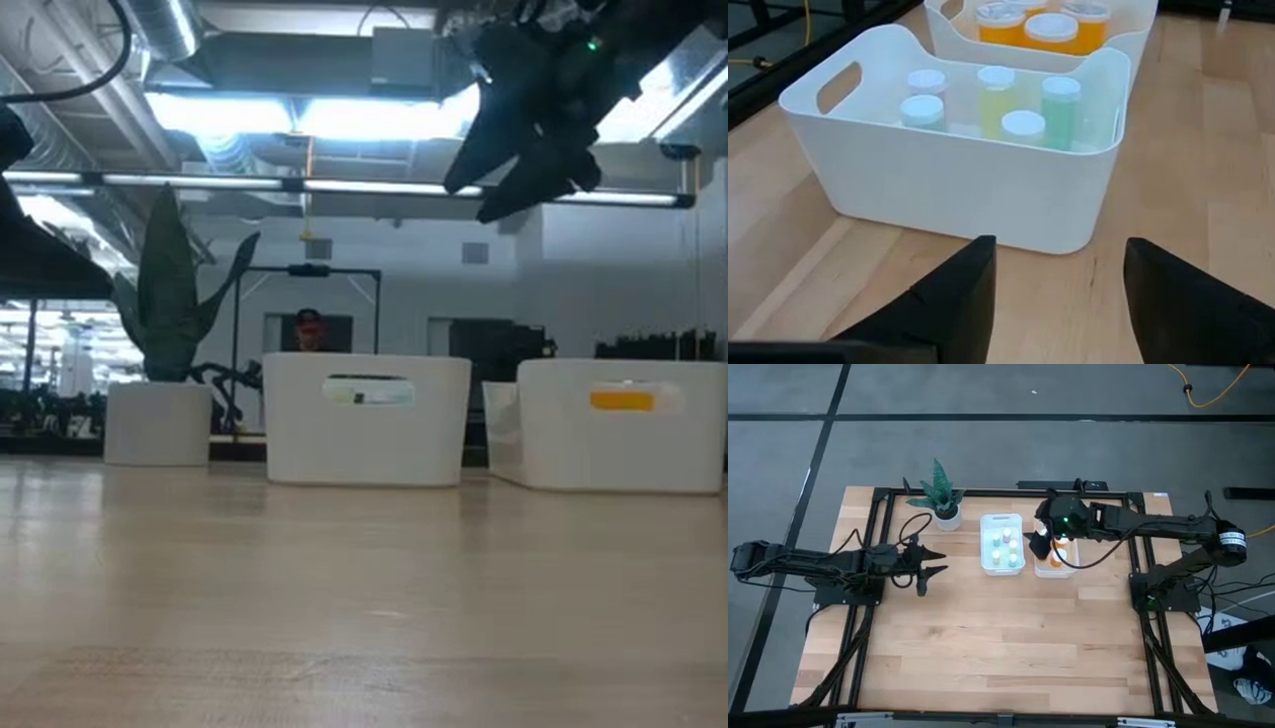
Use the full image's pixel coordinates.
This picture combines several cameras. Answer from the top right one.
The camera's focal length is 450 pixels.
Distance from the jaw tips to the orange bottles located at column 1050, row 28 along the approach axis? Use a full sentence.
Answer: The orange bottles located at column 1050, row 28 lies ahead of the gripper tips, along the gripper axis, by 30.2 cm.
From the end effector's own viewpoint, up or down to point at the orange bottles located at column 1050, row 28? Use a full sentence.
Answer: In the wrist camera image, pointing straight at the orange bottles located at column 1050, row 28 requires the gripper to move up.
